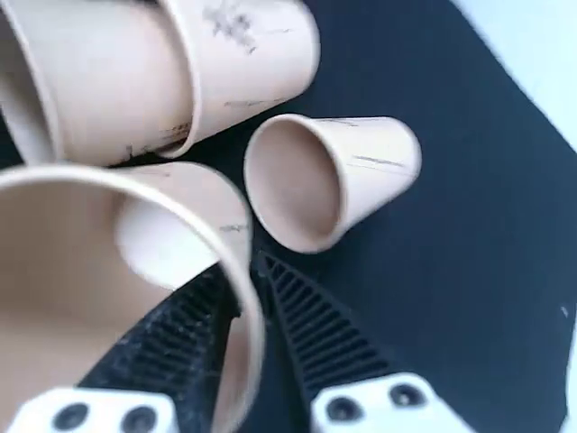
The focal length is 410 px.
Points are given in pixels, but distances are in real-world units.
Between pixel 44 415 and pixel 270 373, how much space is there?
19.0 centimetres

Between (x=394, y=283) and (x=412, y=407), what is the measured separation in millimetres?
222

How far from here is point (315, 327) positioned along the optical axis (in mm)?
101

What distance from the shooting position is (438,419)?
76 mm

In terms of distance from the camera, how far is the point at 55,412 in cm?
7.2

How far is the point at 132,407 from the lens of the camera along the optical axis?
0.074 metres

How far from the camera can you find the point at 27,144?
7.63 inches

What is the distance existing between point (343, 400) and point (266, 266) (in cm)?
5.7

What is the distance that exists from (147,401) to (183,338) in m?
0.022

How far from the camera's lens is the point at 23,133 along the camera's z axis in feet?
0.633

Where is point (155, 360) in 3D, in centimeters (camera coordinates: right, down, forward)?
(-2.8, 3.3, 9.0)

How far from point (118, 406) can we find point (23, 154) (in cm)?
16.3

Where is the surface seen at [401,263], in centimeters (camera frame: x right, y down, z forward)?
(8.4, 3.8, 29.2)

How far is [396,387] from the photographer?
3.20 inches

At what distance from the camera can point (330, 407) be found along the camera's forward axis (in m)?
0.077

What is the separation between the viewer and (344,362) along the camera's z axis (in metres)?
0.091

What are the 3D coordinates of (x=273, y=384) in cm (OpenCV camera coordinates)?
(-0.6, 10.5, 24.7)
